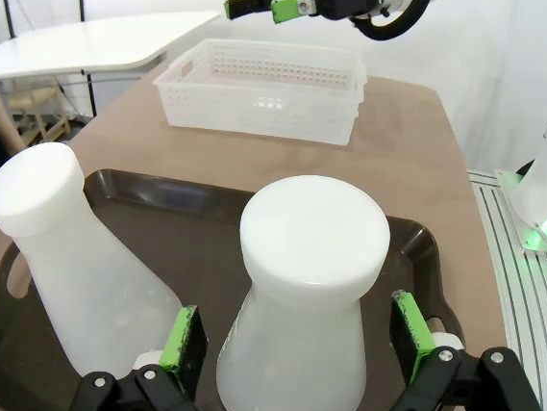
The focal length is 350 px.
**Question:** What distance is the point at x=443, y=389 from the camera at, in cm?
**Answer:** 7.7

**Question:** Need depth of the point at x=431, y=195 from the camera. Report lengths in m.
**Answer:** 0.399

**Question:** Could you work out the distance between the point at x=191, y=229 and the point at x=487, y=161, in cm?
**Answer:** 154.1

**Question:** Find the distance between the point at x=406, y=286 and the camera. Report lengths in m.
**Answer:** 0.302

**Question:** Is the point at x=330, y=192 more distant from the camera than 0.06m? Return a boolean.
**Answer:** True

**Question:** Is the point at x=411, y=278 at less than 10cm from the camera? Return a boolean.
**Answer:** False

